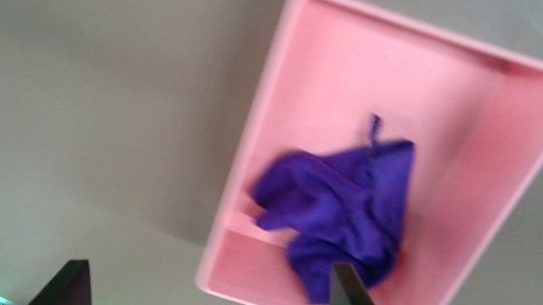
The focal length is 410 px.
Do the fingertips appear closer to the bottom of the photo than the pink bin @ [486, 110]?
Yes
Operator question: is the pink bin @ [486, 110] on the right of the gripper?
Yes
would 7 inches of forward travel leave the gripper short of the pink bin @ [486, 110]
Yes
